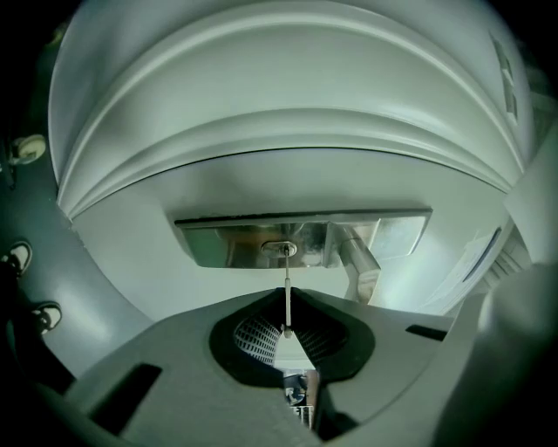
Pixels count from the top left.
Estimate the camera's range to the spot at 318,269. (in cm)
16.6 cm
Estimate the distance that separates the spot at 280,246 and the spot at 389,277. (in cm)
20.4 cm
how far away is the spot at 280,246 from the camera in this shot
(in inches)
5.2 in
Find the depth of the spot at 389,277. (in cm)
18.0 cm
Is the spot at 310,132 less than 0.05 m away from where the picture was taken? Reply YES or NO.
NO
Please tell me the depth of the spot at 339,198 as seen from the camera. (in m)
0.115 m
